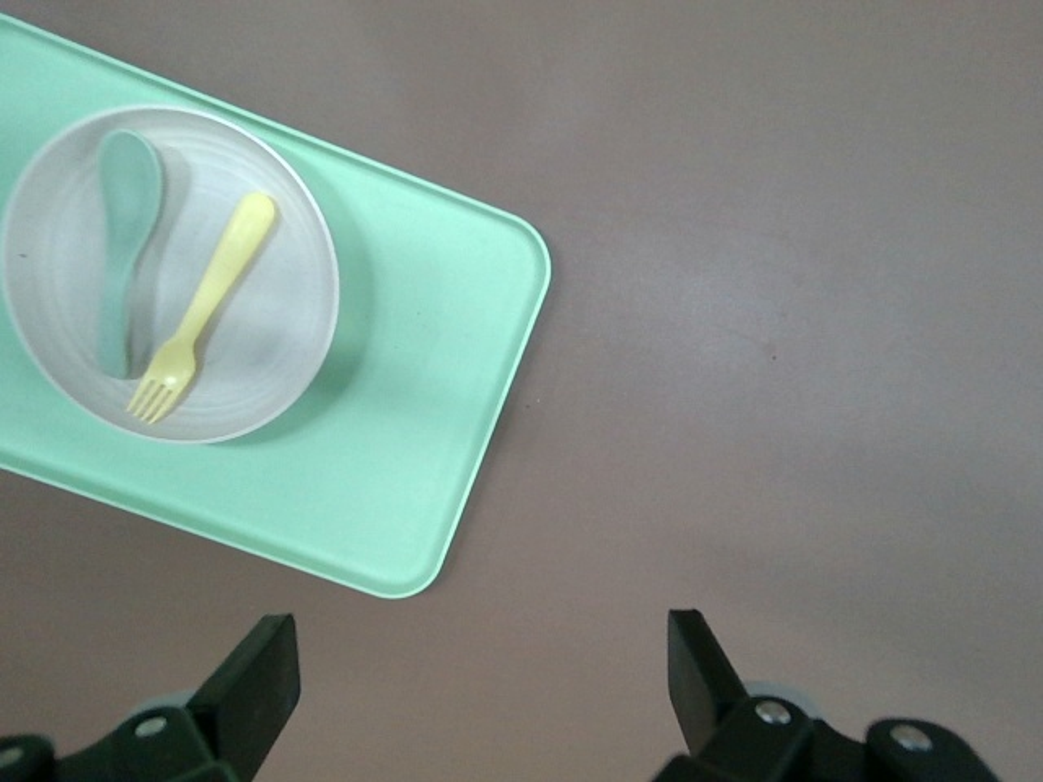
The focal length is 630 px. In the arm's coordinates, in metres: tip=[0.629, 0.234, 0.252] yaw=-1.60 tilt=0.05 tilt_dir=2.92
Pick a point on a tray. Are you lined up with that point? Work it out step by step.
Tray: pixel (349, 489)
Going straight down, the gripper lands at: (508, 420)
Offset right in the image ~ -0.106 m
Offset up in the image ~ -0.045 m
Image right, in the arm's axes = (cos(yaw), sin(yaw)) = (cos(-1.60), sin(-1.60)) = (-0.029, -1.000)
Image up, in the arm's axes = (-sin(yaw), cos(yaw)) = (1.000, -0.029)
Move = offset right * image right + offset up * image up = -0.106 * (-0.029, -1.000) + (-0.045) * (1.000, -0.029) = (-0.042, 0.107) m
Target = tip + move = (0.629, 0.234) + (-0.042, 0.107) = (0.587, 0.341) m
Distance to move = sqrt((-0.042)**2 + 0.107**2) = 0.115 m
Lined up (within 0.02 m)? 0.115 >= 0.02, so no
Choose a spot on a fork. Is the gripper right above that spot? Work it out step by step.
Fork: pixel (171, 370)
Going straight down, the gripper lands at: (508, 420)
Offset right in the image ~ -0.211 m
Offset up in the image ~ 0.037 m
Image right, in the arm's axes = (cos(yaw), sin(yaw)) = (cos(-1.60), sin(-1.60)) = (-0.029, -1.000)
Image up, in the arm's axes = (-sin(yaw), cos(yaw)) = (1.000, -0.029)
Move = offset right * image right + offset up * image up = -0.211 * (-0.029, -1.000) + 0.037 * (1.000, -0.029) = (0.043, 0.210) m
Target = tip + move = (0.629, 0.234) + (0.043, 0.210) = (0.672, 0.444) m
Distance to move = sqrt(0.043**2 + 0.210**2) = 0.214 m
Lined up (within 0.02 m)? 0.214 >= 0.02, so no
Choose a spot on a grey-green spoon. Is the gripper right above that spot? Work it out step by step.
Grey-green spoon: pixel (127, 162)
Going straight down, the gripper lands at: (508, 420)
Offset right in the image ~ -0.216 m
Offset up in the image ~ 0.160 m
Image right, in the arm's axes = (cos(yaw), sin(yaw)) = (cos(-1.60), sin(-1.60)) = (-0.029, -1.000)
Image up, in the arm's axes = (-sin(yaw), cos(yaw)) = (1.000, -0.029)
Move = offset right * image right + offset up * image up = -0.216 * (-0.029, -1.000) + 0.160 * (1.000, -0.029) = (0.166, 0.211) m
Target = tip + move = (0.629, 0.234) + (0.166, 0.211) = (0.795, 0.445) m
Distance to move = sqrt(0.166**2 + 0.211**2) = 0.268 m
Lined up (within 0.02 m)? 0.268 >= 0.02, so no
